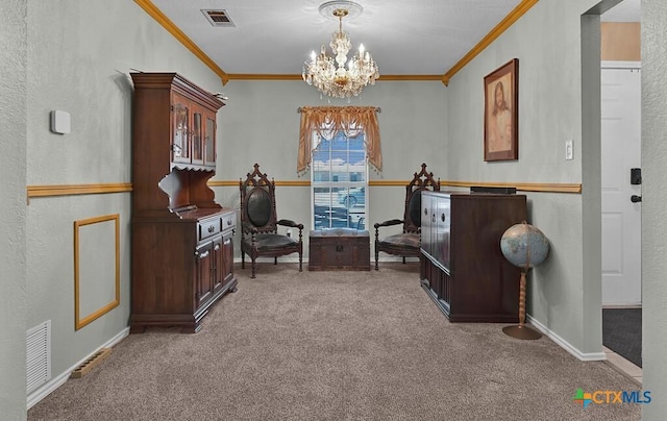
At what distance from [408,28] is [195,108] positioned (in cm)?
237

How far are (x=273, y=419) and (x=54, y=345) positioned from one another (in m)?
1.44

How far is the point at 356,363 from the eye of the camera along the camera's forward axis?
2.88 m

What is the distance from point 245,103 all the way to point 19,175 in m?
5.71

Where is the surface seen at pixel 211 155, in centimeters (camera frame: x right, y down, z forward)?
(-134, -60, 471)

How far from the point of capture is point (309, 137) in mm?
6645

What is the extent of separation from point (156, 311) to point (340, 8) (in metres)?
3.12

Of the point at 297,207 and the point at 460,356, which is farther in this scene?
the point at 297,207

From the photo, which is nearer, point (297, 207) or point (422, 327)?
point (422, 327)

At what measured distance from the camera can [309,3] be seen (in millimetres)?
3926

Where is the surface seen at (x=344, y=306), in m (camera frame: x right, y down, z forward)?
(0.11, 0.95, 4.25)

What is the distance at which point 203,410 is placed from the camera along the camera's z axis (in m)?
2.27

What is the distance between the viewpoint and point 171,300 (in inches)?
139

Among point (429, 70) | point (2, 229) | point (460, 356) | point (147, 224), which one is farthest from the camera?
point (429, 70)

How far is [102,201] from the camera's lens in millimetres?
3127

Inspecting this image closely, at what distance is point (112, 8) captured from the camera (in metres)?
3.23

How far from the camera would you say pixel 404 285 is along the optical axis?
5.17m

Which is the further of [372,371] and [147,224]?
[147,224]

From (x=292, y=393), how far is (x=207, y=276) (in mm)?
1767

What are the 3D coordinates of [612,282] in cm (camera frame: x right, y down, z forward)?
(262, 68, 406)

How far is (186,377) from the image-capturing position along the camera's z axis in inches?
105

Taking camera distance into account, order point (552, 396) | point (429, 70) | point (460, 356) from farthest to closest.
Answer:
point (429, 70)
point (460, 356)
point (552, 396)

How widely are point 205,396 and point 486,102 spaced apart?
13.5 ft
